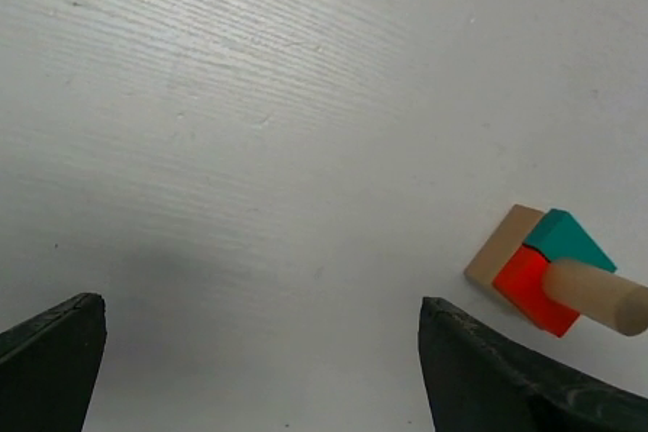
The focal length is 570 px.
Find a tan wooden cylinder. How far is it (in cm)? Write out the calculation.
Location: (624, 305)
Edges: (591, 318), (609, 272)
Apparent size = sqrt((609 - 591)^2 + (318 - 272)^2) = 49 px
Actual size: about 2.3 cm
Depth = focal length * actual size / apparent size = 570 * 2.3 / 49 = 26.8 cm
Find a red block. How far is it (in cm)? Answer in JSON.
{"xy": [519, 276], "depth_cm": 29.6}
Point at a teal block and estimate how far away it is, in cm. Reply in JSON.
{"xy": [558, 238], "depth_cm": 29.3}
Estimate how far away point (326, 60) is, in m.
0.28
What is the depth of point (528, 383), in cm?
8.7
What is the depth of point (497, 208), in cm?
32.3
